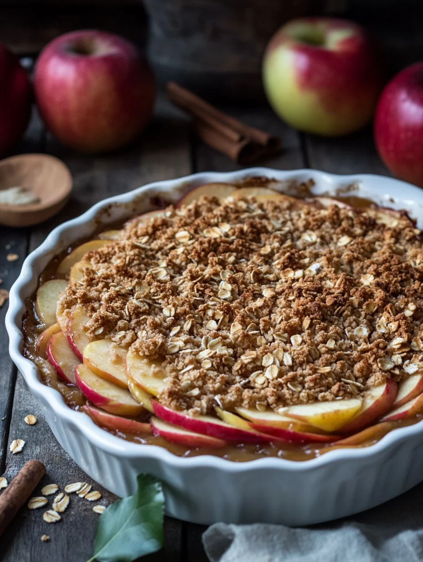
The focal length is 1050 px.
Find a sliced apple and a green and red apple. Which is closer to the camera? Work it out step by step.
Sliced apple: pixel (209, 426), depth: about 47.0 cm
Green and red apple: pixel (322, 75), depth: about 67.2 cm
Comparison: 47.0 < 67.2
Closer: sliced apple
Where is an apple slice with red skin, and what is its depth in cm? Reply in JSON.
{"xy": [275, 430], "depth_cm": 47.0}
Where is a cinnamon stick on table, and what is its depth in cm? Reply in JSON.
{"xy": [223, 128], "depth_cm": 69.4}
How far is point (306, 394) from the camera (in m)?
0.478
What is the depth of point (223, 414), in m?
0.474
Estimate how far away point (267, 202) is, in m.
0.584
